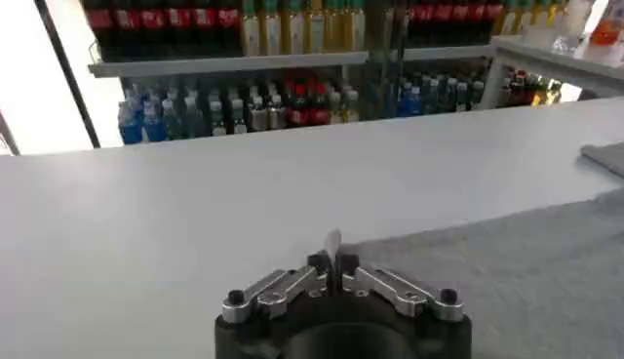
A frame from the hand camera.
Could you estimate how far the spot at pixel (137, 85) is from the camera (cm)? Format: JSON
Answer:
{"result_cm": 120}
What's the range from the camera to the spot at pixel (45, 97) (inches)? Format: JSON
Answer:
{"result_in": 60}
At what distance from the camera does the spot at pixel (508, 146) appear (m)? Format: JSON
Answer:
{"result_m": 0.38}
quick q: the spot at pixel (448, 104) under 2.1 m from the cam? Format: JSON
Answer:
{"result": true}
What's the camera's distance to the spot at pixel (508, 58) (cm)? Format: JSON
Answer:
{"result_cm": 103}
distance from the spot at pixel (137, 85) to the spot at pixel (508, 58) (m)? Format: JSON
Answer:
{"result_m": 1.30}
